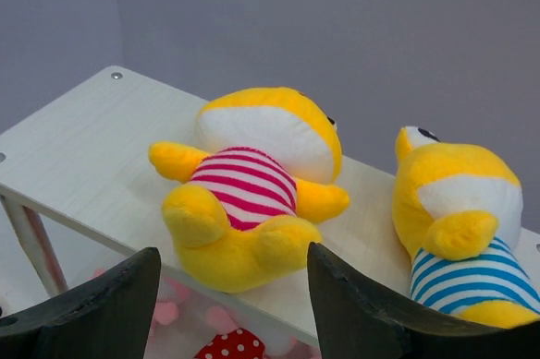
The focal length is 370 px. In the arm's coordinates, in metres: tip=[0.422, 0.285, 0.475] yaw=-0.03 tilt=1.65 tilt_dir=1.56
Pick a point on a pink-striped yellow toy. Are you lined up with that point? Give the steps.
Pink-striped yellow toy: at (249, 189)
Spot straight below the gripper: (208, 353)
Error right in the picture ≈ 0.013 m
Error up in the picture ≈ 0.071 m
Picture right, in the arm's axes = (cos(yaw), sin(yaw)) = (cos(-0.03), sin(-0.03)) = (1.000, -0.030)
Picture up, in the arm's axes = (-sin(yaw), cos(yaw)) = (0.030, 1.000)
Move = error right × picture right + error up × picture up = 0.013 × (1.000, -0.030) + 0.071 × (0.030, 1.000) = (0.015, 0.071) m
Goal = tip + move = (0.422, 0.285) + (0.015, 0.071) = (0.437, 0.356) m
Length of the move = √(0.015² + 0.071²) = 0.073 m
Lined up (within 0.02 m)? 0.073 ≥ 0.02, so no
